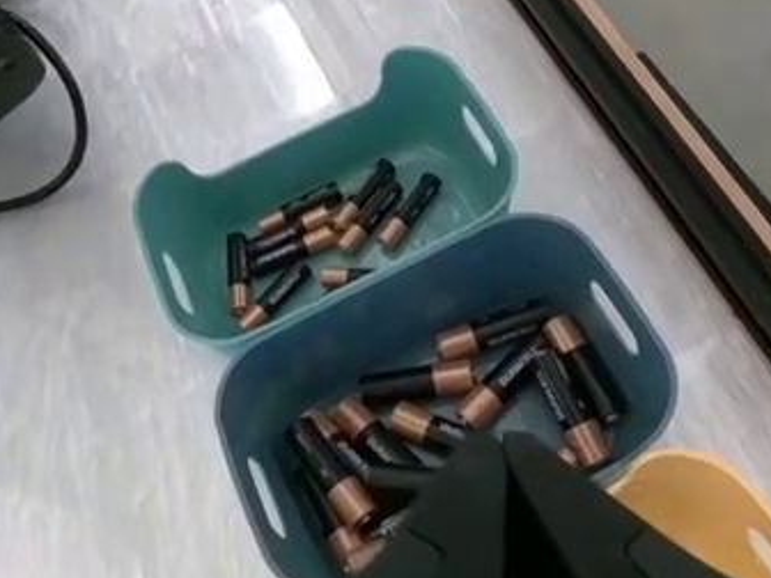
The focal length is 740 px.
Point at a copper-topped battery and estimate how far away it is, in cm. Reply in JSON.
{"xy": [512, 324], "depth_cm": 31.9}
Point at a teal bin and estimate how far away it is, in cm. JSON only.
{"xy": [425, 125], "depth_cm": 35.9}
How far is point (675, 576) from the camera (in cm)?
6.4
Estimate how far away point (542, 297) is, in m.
0.321
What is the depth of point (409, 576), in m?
0.064
